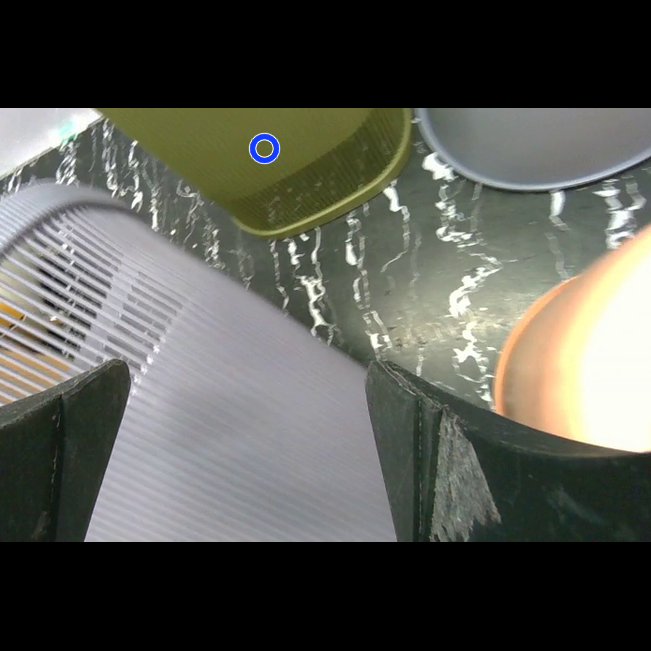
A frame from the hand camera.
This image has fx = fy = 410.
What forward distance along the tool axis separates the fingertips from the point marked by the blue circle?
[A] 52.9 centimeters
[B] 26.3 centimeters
B
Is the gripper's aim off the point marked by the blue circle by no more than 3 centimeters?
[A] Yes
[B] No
B
